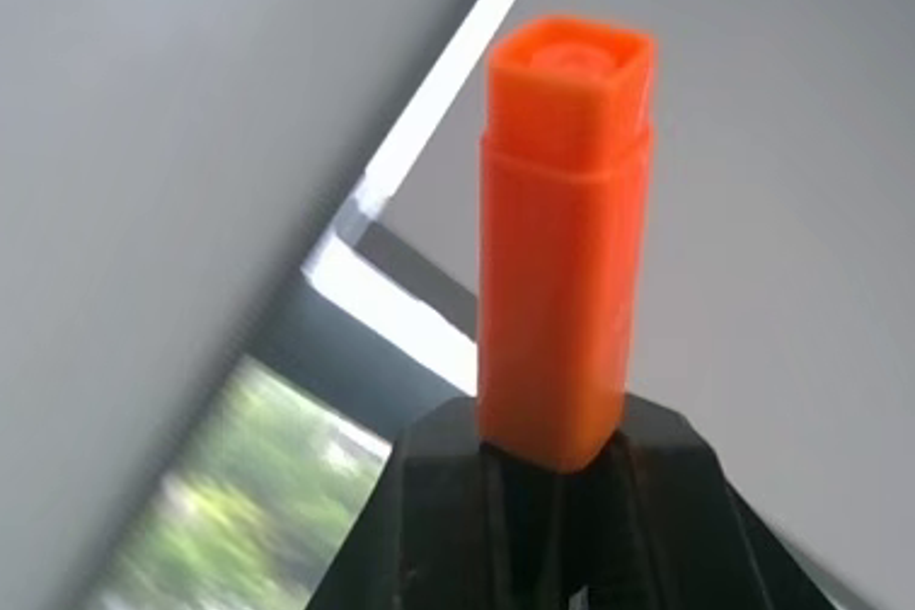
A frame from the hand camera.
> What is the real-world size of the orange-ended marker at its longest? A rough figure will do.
4 centimeters.
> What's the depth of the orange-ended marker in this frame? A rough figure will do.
7 centimeters.
